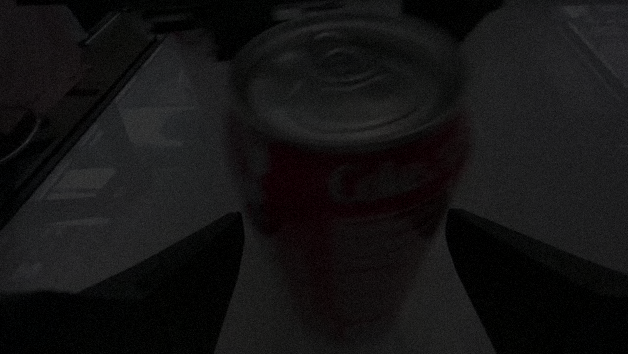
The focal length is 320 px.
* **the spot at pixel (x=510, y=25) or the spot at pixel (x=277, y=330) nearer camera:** The spot at pixel (x=277, y=330)
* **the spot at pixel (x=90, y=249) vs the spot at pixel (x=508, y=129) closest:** The spot at pixel (x=90, y=249)
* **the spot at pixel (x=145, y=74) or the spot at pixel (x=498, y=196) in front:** The spot at pixel (x=498, y=196)
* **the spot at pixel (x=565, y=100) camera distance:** 9.9 inches
